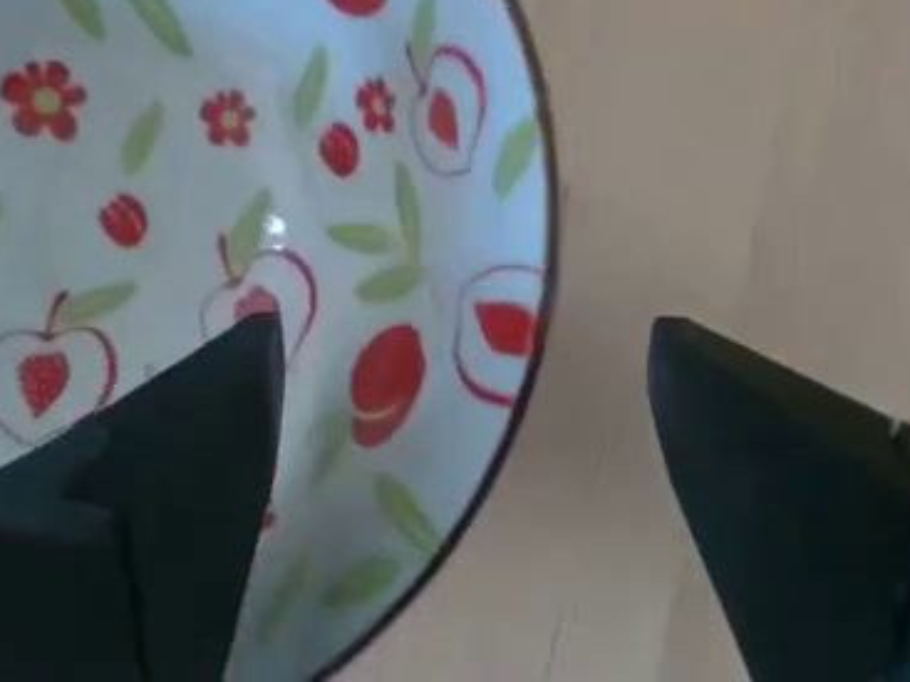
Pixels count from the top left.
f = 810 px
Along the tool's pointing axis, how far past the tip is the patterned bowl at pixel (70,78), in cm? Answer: 6.4
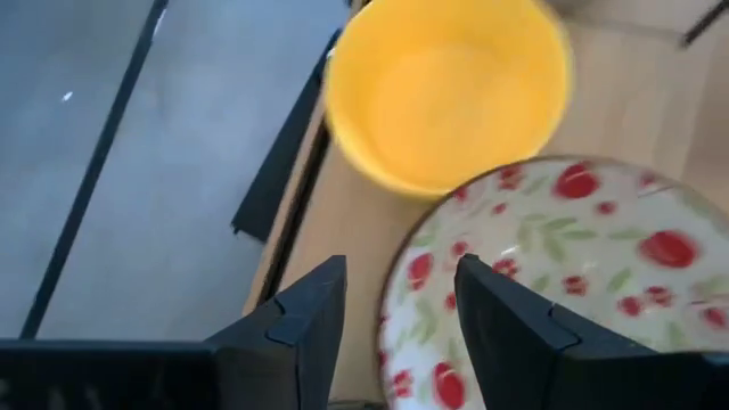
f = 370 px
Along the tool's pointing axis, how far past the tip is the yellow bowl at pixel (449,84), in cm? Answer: 14.4
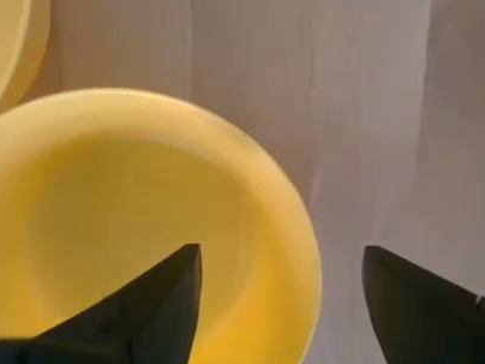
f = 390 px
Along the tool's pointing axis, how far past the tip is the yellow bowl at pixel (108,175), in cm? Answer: 5.5
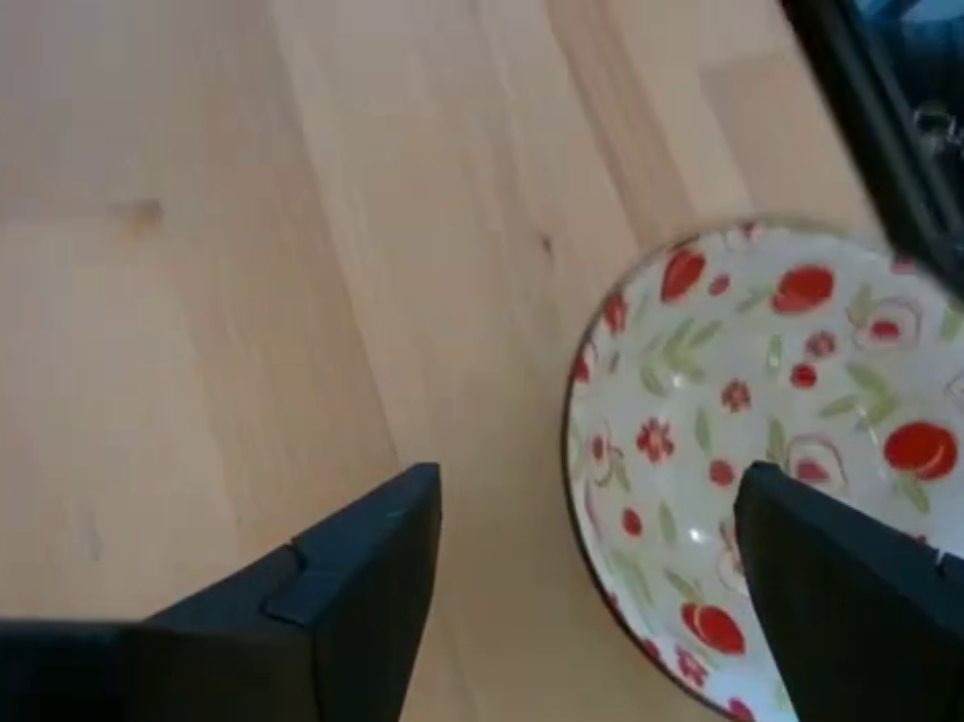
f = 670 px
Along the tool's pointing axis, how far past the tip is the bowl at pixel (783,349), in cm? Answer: 8.8
